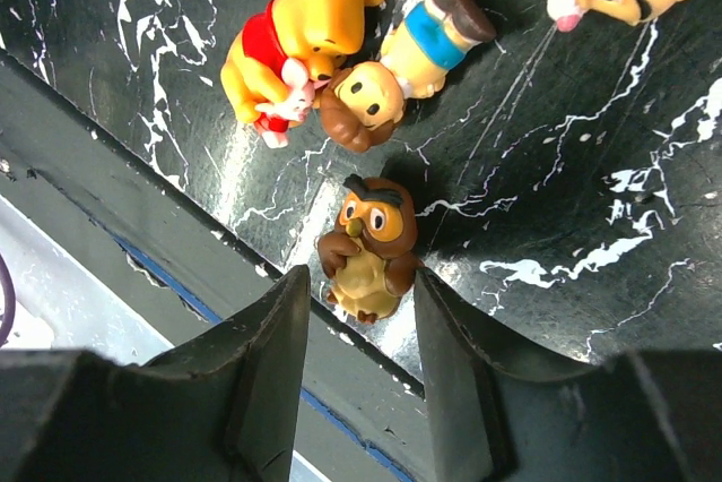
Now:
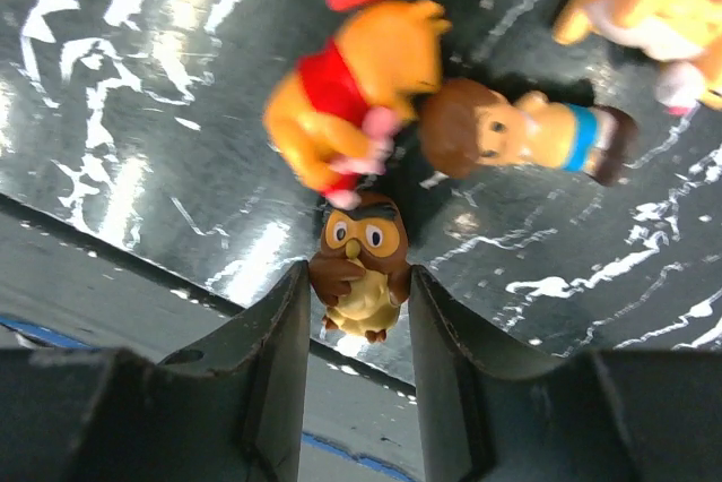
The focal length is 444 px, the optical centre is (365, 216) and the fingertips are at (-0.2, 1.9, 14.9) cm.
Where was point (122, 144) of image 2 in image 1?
[171, 99]
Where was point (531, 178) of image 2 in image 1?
[478, 132]
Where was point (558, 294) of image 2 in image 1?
[537, 282]
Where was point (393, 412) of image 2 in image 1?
[392, 399]
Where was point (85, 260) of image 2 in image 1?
[160, 198]
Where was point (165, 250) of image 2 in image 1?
[205, 193]
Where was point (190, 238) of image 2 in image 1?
[218, 183]
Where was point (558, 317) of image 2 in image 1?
[539, 310]
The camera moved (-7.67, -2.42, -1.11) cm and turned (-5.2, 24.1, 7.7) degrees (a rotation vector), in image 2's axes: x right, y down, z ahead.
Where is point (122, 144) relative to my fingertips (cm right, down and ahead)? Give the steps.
In image 1: (171, 99)
Lens distortion: small
With the camera's turn undone = (171, 99) rotated by (5.2, -24.1, -7.7) degrees = (-163, 55)
Parallax in x = -163 - 122 = -285 px
Pixels from centre = -163 - 365 = -528 px
Depth = (focal length × move right - pixels from centre × move ahead) / parallax = (444 × (-7.67) - (-528) × (-1.11)) / (-285) = (-3405.48 - 586.08) / (-285) = -3991.56 / (-285) = 14.0 cm
Right of the camera = (x - centre x) × depth / focal length = (122 - 365) × 14.0 / 444 = -7.7 cm
Down from the camera = (y - centre y) × depth / focal length = (144 - 216) × 14.0 / 444 = -2.3 cm
Offset = (right, down, depth) - fingertips = (-7.7, -2.3, 14.0) - (-0.2, 1.9, 14.9) = (-7.5, -4.2, -0.9) cm
Between the fingers? no
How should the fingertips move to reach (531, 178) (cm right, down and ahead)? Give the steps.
In image 1: (478, 132)
Lens distortion: small
With the camera's turn undone = (478, 132) rotated by (5.2, -24.1, -7.7) degrees = (274, 88)
Parallax in x = 274 - 531 = -257 px
Pixels from centre = 274 - 365 = -91 px
Depth = (focal length × move right - pixels from centre × move ahead) / parallax = (444 × (-7.67) - (-91) × (-1.11)) / (-257) = (-3405.48 - 101.01) / (-257) = -3506.49 / (-257) = 13.6 cm
Right of the camera = (x - centre x) × depth / focal length = (531 - 365) × 13.6 / 444 = 5.1 cm
Down from the camera = (y - centre y) × depth / focal length = (178 - 216) × 13.6 / 444 = -1.2 cm
Offset = (right, down, depth) - fingertips = (5.1, -1.2, 13.6) - (-0.2, 1.9, 14.9) = (5.3, -3.1, -1.3) cm
Between the fingers? no
